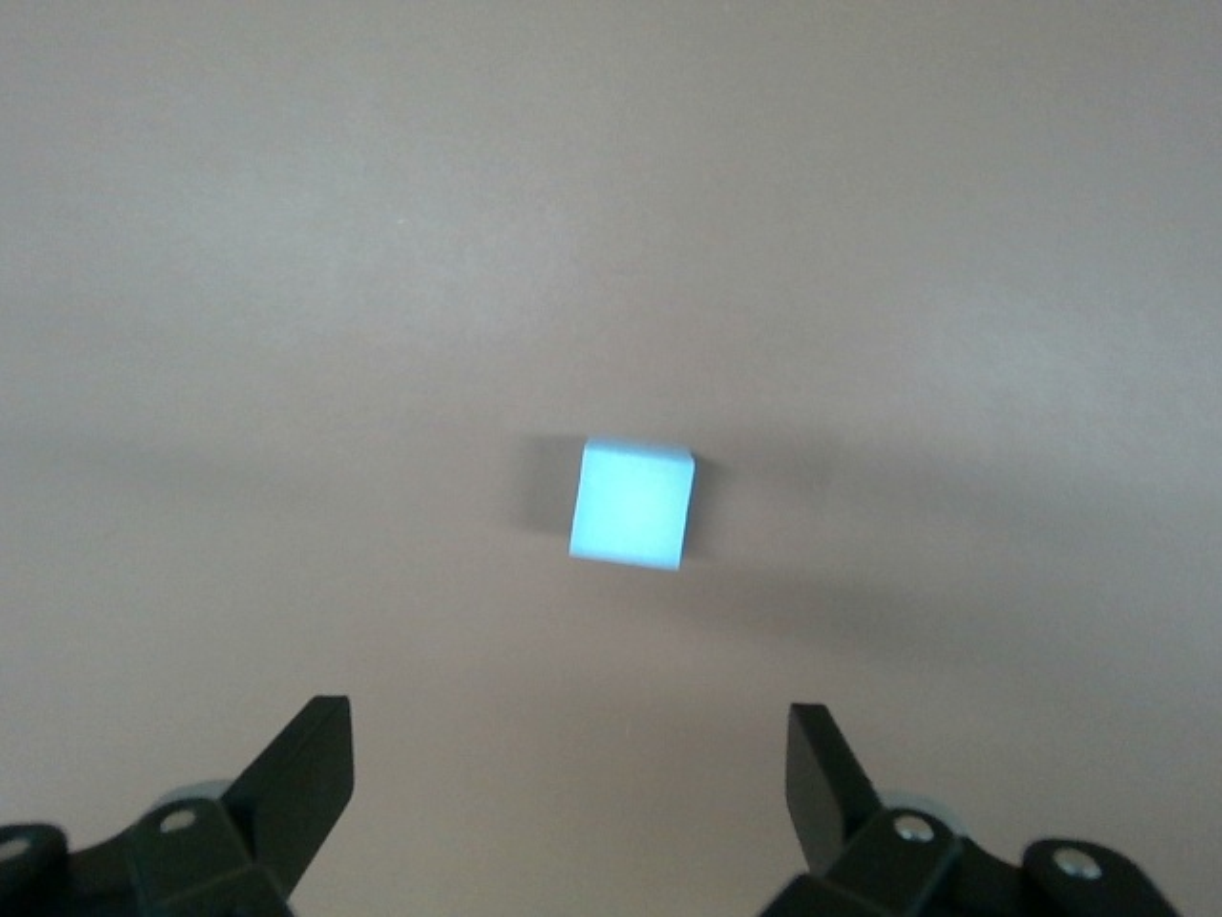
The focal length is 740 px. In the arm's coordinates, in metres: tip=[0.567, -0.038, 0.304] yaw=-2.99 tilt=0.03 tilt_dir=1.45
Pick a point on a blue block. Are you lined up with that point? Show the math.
Blue block: pixel (631, 507)
Spot straight below the gripper: (602, 529)
Offset right in the picture ≈ 0.016 m
Offset up in the picture ≈ 0.012 m
Picture right, in the arm's axes = (cos(yaw), sin(yaw)) = (cos(-2.99), sin(-2.99)) = (-0.989, -0.151)
Picture up, in the arm's axes = (-sin(yaw), cos(yaw)) = (0.151, -0.989)
Move = offset right × picture right + offset up × picture up = 0.016 × (-0.989, -0.151) + 0.012 × (0.151, -0.989) = (-0.014, -0.014) m
Target = tip + move = (0.567, -0.038) + (-0.014, -0.014) = (0.553, -0.052) m
Distance to move = √((-0.014)² + (-0.014)²) = 0.01980 m
Lined up (within 0.02 m)? 0.01980 < 0.02, so yes
